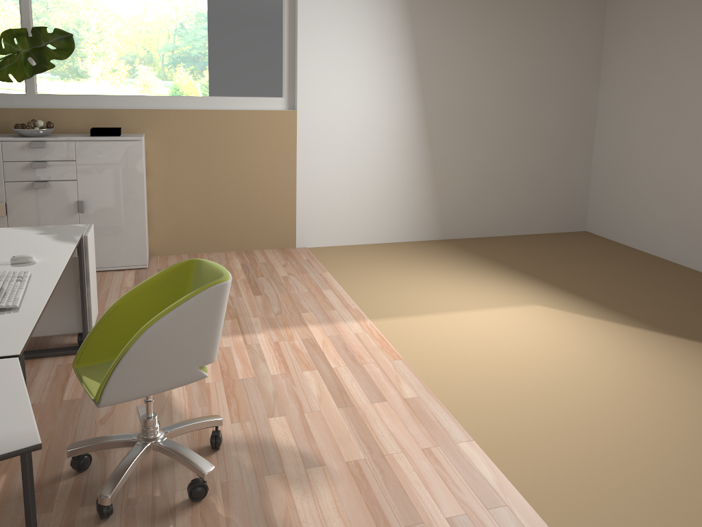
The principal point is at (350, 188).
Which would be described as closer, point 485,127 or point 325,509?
point 325,509

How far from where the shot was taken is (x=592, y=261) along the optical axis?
18.2 ft

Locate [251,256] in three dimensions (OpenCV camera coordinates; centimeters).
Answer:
(-90, 61, 545)

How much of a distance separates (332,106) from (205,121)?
3.84 feet

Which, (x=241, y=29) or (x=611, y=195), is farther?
(x=611, y=195)

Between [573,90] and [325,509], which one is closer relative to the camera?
[325,509]

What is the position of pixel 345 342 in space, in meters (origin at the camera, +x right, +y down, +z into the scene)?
(-0.04, 0.94, 3.68)

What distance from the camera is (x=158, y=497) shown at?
228 cm

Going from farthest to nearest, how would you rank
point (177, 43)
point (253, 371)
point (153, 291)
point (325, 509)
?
1. point (177, 43)
2. point (253, 371)
3. point (153, 291)
4. point (325, 509)

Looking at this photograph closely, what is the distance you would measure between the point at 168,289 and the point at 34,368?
1.33 m

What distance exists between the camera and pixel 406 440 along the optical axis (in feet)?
8.78

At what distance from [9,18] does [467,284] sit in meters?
4.25

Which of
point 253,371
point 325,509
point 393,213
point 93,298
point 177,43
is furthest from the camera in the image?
point 393,213

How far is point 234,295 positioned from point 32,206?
5.76ft

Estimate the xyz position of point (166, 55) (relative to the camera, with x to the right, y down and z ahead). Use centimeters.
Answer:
(-160, -116, 524)

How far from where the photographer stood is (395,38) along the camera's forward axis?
5703 millimetres

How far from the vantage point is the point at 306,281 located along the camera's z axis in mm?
4790

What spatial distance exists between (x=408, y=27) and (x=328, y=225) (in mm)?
2031

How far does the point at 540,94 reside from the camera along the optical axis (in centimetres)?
626

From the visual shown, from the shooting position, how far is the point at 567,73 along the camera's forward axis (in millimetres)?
6315

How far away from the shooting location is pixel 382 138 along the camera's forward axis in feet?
19.2

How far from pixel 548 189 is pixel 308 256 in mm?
2772

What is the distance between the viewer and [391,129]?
19.2ft
